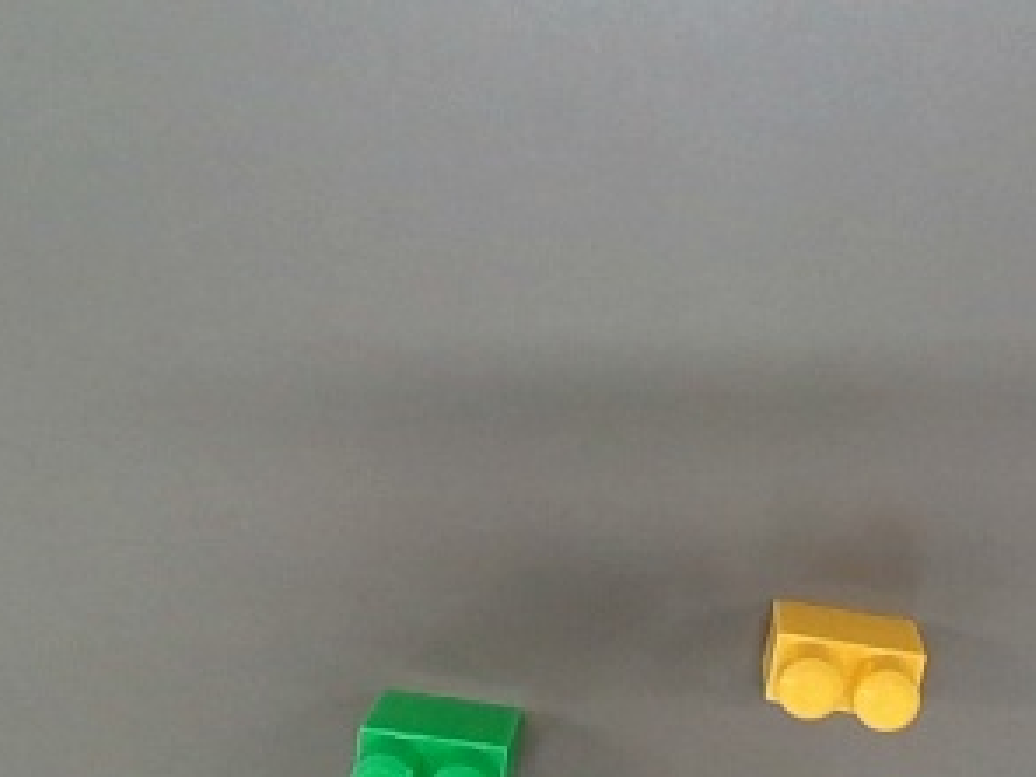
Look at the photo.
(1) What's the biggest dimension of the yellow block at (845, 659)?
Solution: 6.8 centimetres.
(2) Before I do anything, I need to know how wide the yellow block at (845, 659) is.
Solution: 4.5 centimetres.
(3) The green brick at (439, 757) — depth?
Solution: 56.0 centimetres.
